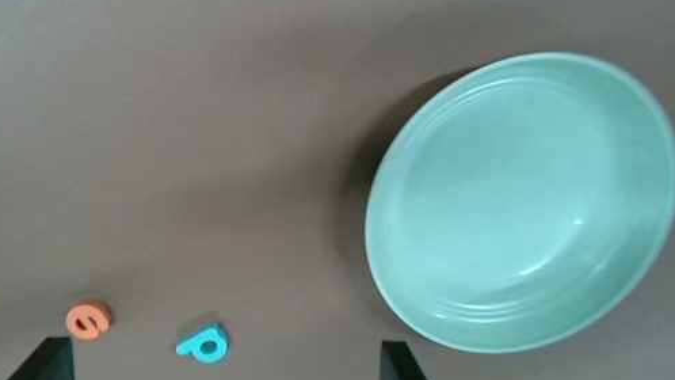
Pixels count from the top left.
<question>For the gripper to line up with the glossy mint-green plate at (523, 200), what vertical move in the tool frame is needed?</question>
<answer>Roughly 0.013 m up.</answer>
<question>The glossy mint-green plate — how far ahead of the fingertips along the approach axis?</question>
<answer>Something like 0.179 m.</answer>
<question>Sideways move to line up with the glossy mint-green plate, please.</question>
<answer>Probably 0.181 m to the right.</answer>
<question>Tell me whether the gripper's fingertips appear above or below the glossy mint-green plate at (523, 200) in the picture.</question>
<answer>The gripper's fingertips appear below the glossy mint-green plate at (523, 200) in the picture.</answer>
